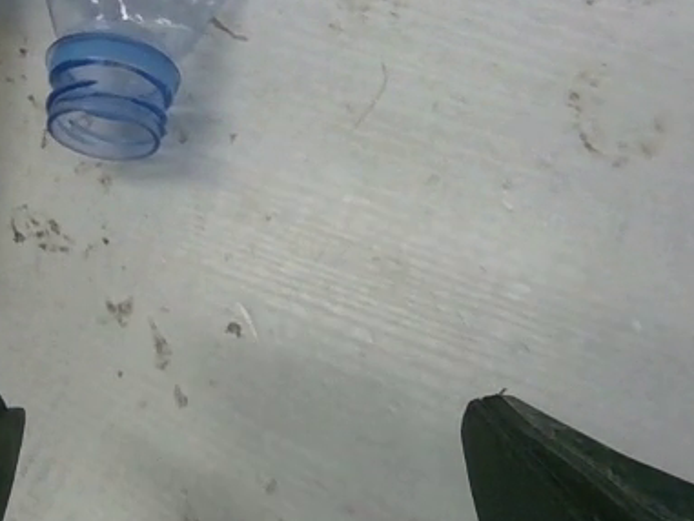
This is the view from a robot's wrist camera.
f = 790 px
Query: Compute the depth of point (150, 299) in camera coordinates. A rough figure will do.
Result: 207 mm.
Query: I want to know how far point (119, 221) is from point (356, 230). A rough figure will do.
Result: 66 mm.
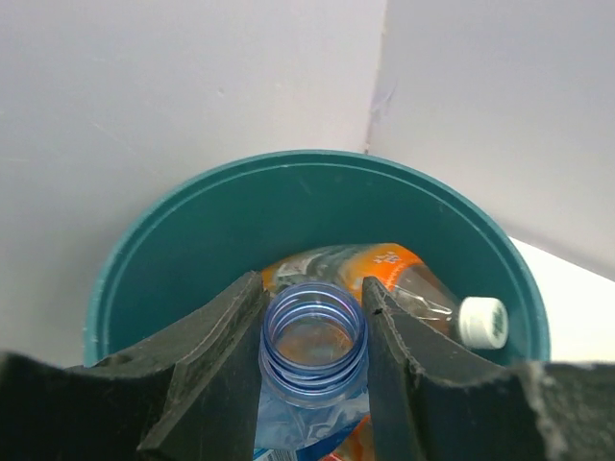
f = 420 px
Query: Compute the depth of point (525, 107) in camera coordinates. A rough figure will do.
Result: 522 mm.
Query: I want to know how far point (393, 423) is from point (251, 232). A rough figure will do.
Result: 271 mm.
